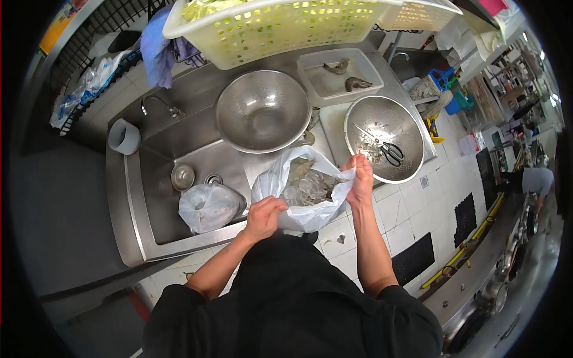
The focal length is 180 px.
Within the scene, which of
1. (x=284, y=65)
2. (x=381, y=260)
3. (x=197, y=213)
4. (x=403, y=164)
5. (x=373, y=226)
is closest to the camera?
(x=381, y=260)

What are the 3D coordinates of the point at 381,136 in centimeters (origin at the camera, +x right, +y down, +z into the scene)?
(39.1, -15.2, 69.9)

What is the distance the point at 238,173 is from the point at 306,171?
0.628m

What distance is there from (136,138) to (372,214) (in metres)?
1.002

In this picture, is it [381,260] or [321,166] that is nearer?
[381,260]

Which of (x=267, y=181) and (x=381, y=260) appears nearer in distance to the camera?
(x=381, y=260)

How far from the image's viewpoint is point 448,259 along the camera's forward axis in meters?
1.295

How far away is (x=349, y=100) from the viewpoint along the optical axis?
0.684 m

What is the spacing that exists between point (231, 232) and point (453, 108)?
2.744 meters

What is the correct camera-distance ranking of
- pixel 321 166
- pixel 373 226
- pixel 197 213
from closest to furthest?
pixel 373 226
pixel 321 166
pixel 197 213

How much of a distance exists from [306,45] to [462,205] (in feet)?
7.918

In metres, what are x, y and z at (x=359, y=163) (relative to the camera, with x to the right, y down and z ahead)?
(0.170, -0.022, 0.423)

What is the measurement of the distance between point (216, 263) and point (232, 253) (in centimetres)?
4.7

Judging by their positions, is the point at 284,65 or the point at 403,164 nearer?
the point at 403,164

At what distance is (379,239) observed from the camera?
408 mm

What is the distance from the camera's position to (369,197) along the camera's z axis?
1.404ft

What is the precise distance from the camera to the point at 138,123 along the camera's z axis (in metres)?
0.695

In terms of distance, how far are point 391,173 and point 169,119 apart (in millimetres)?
974

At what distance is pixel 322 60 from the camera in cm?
73.0

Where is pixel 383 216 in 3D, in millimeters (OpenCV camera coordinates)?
(844, 394, 1454)

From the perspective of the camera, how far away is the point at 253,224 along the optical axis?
1.324ft

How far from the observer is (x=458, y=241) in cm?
131.0

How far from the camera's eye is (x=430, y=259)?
1.330m
